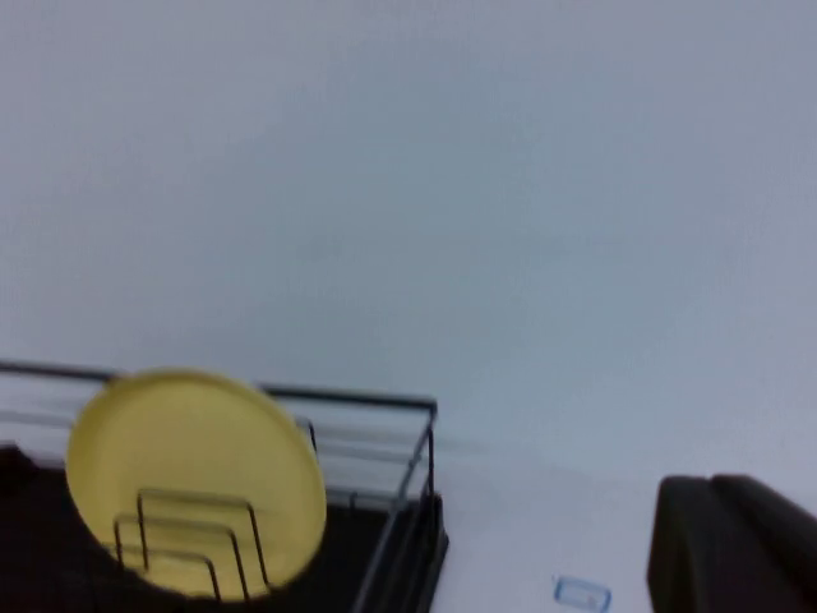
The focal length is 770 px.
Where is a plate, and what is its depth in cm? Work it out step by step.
Position in the image: (192, 433)
Opposite edges: (67, 455), (326, 512)
Size in pixels = √((326 - 67)² + (512 - 455)²) = 265 px
Actual size ≈ 18.3 cm
Distance = focal length × actual size / size in pixels = 770 × 18.3 / 265 = 53.2 cm
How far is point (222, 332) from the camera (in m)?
0.716
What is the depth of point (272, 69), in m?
0.583
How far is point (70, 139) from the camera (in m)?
0.663
